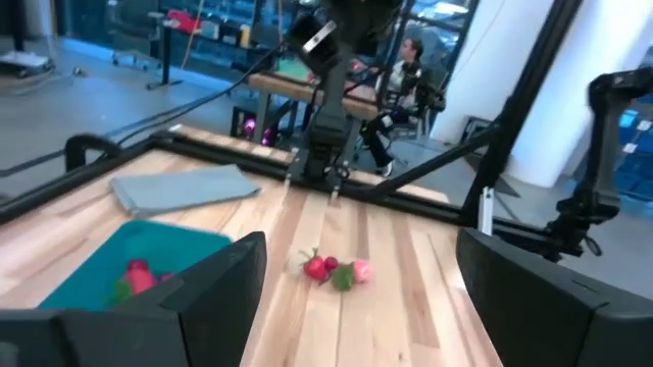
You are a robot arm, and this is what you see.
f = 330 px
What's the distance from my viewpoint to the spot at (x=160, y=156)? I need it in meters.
0.705 m
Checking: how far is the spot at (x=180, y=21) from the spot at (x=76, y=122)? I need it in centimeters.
203.6 cm
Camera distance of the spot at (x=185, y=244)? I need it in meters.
0.402 m
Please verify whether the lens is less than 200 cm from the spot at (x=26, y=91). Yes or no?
no
